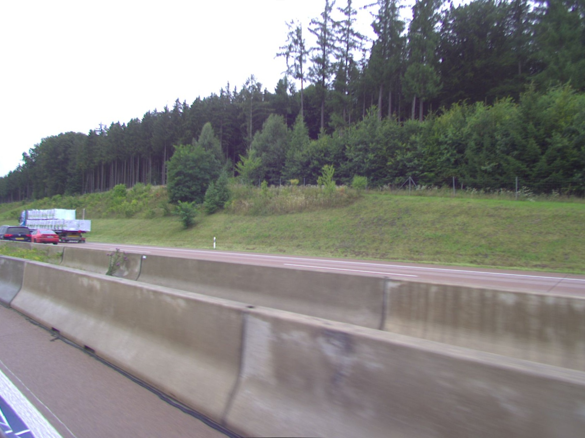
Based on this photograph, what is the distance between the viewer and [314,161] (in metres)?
48.5

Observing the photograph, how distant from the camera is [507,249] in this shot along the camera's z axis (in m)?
21.9

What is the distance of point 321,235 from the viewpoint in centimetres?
3197

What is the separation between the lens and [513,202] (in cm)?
2792

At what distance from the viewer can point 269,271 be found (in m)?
13.4

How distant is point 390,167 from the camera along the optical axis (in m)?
41.6

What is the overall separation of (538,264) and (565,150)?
16.4 meters

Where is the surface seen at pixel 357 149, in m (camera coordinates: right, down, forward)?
(8.09, -8.40, 45.77)

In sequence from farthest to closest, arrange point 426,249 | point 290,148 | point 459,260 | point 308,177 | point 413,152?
point 290,148, point 308,177, point 413,152, point 426,249, point 459,260

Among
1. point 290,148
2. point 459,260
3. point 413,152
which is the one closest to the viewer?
point 459,260

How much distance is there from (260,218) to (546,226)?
26.8m

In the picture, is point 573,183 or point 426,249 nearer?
point 426,249

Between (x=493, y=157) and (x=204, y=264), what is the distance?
29430mm

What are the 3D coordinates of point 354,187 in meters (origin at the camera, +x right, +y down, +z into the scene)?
(6.51, -3.27, 38.42)

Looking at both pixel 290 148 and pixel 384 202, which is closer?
pixel 384 202

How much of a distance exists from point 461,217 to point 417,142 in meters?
15.9

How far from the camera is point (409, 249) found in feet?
83.0

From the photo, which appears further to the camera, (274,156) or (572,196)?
(274,156)

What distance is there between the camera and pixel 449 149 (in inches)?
1469

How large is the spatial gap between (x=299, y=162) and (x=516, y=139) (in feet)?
85.9

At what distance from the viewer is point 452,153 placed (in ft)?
123

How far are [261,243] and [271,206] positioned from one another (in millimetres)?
7947

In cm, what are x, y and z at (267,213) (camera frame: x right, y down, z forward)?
(-293, -65, 4226)
